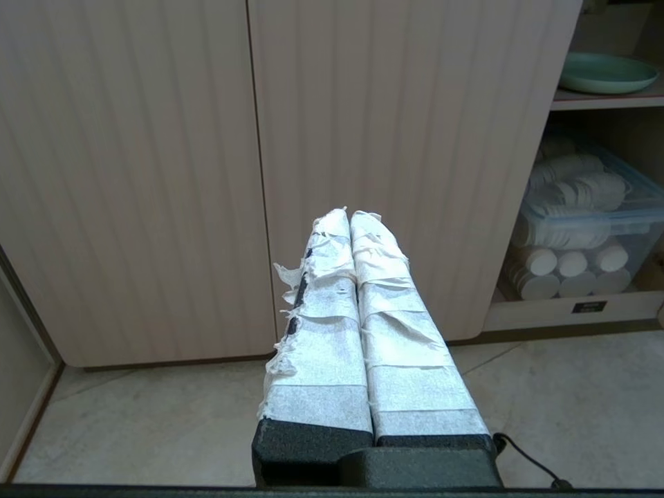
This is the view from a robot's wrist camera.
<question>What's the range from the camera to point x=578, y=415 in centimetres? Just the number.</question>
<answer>87.9</answer>
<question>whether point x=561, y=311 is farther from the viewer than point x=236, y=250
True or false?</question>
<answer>True</answer>
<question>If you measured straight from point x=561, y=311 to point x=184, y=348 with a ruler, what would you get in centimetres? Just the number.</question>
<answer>79.4</answer>
